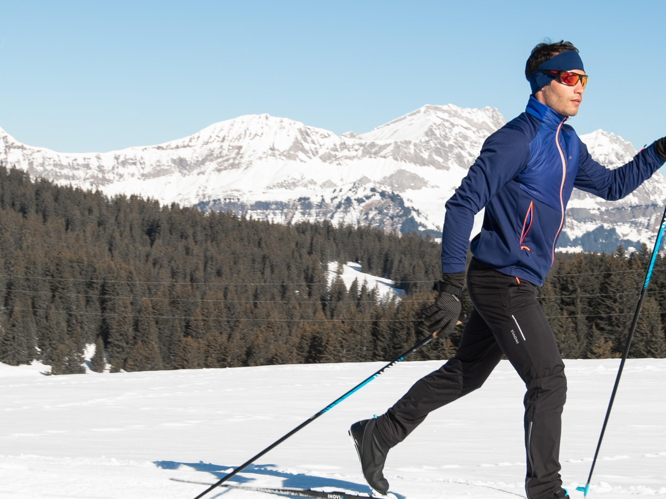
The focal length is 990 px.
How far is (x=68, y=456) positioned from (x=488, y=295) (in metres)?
4.61

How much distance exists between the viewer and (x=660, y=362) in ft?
71.1

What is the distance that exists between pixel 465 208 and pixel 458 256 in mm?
237

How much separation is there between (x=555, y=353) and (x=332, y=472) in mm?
2852

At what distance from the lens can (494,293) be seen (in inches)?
199

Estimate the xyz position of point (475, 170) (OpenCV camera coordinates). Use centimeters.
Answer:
(69, -39, 486)

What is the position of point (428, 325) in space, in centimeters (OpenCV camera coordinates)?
(48, 39, 507)

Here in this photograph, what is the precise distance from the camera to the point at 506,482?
22.9 feet

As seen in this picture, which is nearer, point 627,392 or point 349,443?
point 349,443

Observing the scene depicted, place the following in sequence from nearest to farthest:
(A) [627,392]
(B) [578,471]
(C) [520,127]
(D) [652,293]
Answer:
(C) [520,127] < (B) [578,471] < (A) [627,392] < (D) [652,293]

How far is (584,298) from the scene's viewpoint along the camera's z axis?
75.5 meters

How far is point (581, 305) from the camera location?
74926 mm

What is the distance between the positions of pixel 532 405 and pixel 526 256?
746 mm

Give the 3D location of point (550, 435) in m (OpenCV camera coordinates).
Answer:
(1.06, 0.91, 4.93)

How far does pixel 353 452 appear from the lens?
29.4 feet

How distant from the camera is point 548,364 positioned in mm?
5020

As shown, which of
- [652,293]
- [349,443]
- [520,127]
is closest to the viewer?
[520,127]

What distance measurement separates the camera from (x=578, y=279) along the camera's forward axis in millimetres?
77974

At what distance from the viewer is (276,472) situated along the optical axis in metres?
7.24

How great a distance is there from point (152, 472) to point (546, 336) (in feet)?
10.7

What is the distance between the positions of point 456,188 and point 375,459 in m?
2.01

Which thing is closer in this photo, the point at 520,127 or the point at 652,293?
the point at 520,127

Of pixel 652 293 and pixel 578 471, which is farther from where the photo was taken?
pixel 652 293
